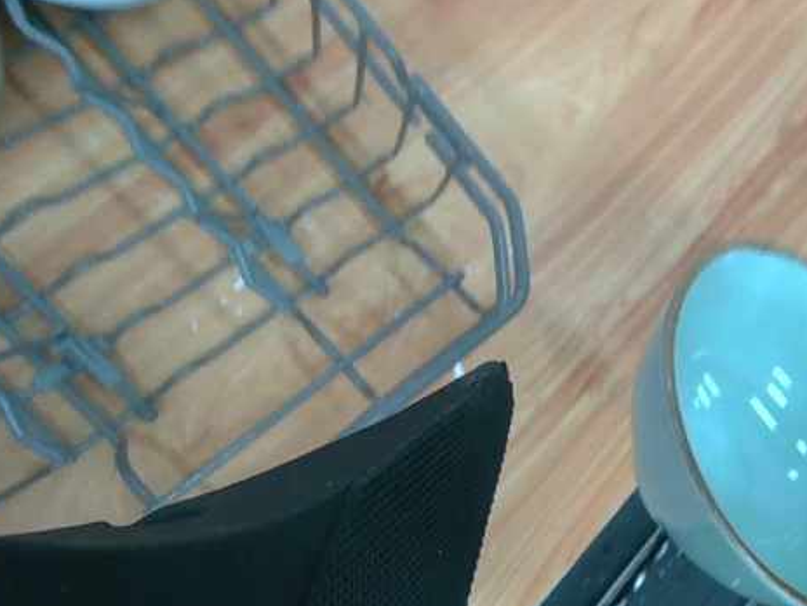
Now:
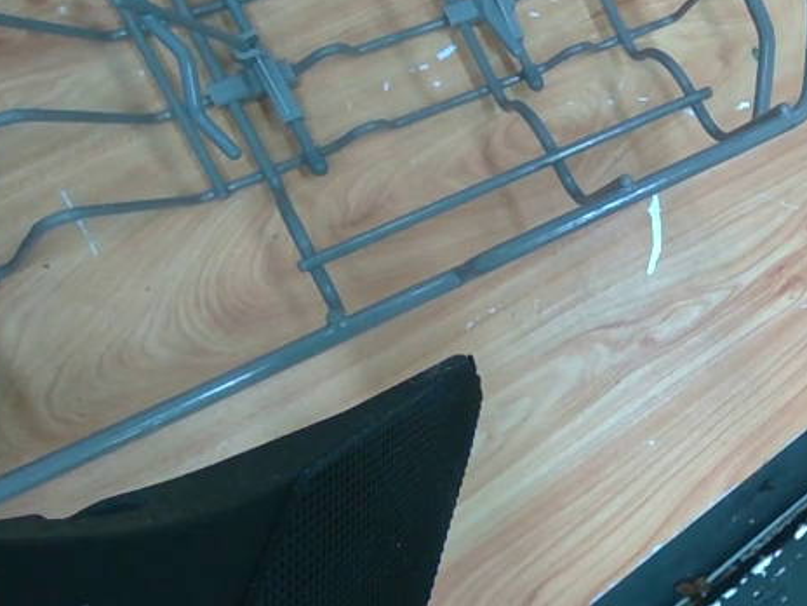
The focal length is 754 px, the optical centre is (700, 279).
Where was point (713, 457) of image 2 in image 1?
[550, 543]
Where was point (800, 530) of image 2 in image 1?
[639, 580]
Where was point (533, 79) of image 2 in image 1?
[319, 288]
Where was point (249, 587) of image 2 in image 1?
on the gripper
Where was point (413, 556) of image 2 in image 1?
on the gripper
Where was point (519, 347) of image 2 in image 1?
hidden
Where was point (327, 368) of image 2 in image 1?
hidden
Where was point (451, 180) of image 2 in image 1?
[270, 386]
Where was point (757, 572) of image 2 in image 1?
out of view
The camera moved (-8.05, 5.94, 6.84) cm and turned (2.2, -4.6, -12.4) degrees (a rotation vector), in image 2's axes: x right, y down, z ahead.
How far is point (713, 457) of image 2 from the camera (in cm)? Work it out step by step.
In image 1: (550, 543)
Lens distortion: small
With the camera's turn undone = (550, 543) rotated by (-2.2, 4.6, 12.4) degrees = (554, 539)
Shift in x = 554 - 713 = -159 px
Pixels from centre = 554 - 700 = -146 px
Depth = (focal length · move right - pixels from centre · move ahead) / shift = (754 · (-8.05) - (-146) · 6.84) / (-159) = (-6069.7 - (-998.64)) / (-159) = -5071.06 / (-159) = 31.9 cm
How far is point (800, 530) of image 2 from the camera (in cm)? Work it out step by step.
In image 1: (639, 580)
Lens distortion: small
With the camera's turn undone = (639, 580) rotated by (-2.2, 4.6, 12.4) degrees = (632, 598)
Shift in x = 632 - 800 = -168 px
Pixels from centre = 632 - 700 = -68 px
Depth = (focal length · move right - pixels from centre · move ahead) / shift = (754 · (-8.05) - (-68) · 6.84) / (-168) = (-6069.7 - (-465.12)) / (-168) = -5604.58 / (-168) = 33.4 cm
